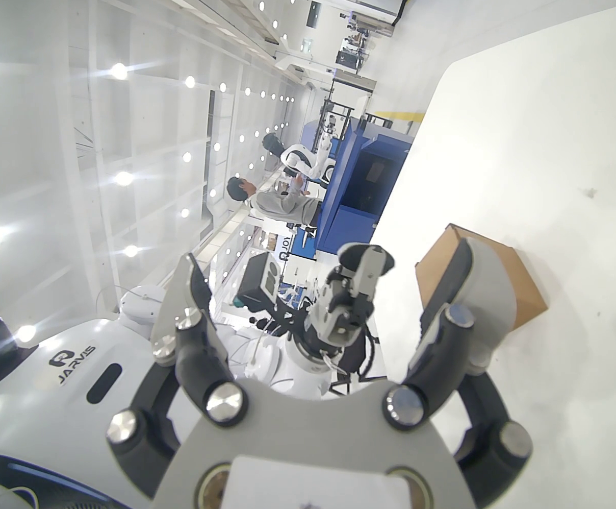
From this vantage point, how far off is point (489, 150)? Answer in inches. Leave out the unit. 13.3
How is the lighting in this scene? Bright, with overhead lights
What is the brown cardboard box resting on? The brown cardboard box is resting on a white table.
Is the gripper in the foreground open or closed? The gripper is open, with its fingers spread apart.
